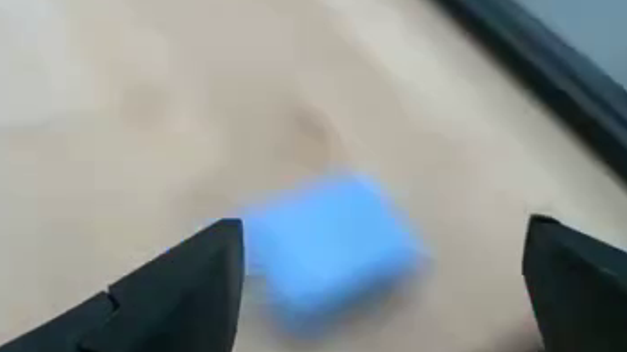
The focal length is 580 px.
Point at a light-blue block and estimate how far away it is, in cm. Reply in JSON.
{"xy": [327, 247], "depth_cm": 20.2}
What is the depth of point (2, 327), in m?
0.20
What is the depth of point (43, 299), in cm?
20.6
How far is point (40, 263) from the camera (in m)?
0.21
